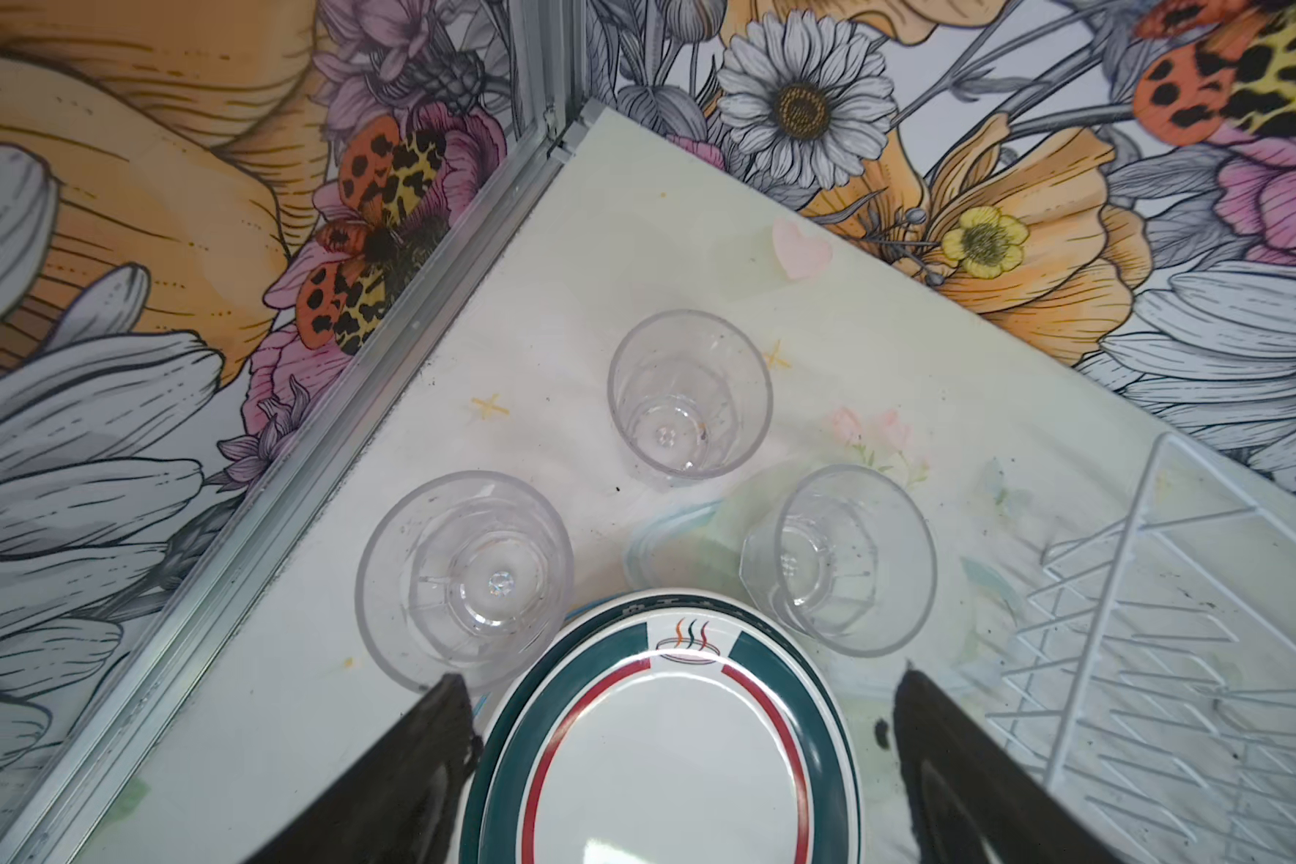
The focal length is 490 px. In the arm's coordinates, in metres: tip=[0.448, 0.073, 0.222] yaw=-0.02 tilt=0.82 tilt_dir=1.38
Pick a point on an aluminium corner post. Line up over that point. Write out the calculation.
Aluminium corner post: at (426, 319)
Spot straight below the gripper: (621, 649)
Error right in the image ≈ -0.141 m
Error up in the image ≈ 0.200 m
Image right, in the arm's axes = (cos(yaw), sin(yaw)) = (cos(-0.02), sin(-0.02)) = (1.000, -0.020)
Image up, in the arm's axes = (-sin(yaw), cos(yaw)) = (0.020, 1.000)
Move = error right · image right + error up · image up = -0.141 · (1.000, -0.020) + 0.200 · (0.020, 1.000) = (-0.137, 0.203) m
Target = tip + move = (0.448, 0.073) + (-0.137, 0.203) = (0.311, 0.276) m
Distance to move = √((-0.137)² + 0.203²) = 0.245 m
Lined up before the move (within 0.02 m)? 0.245 ≥ 0.02, so no
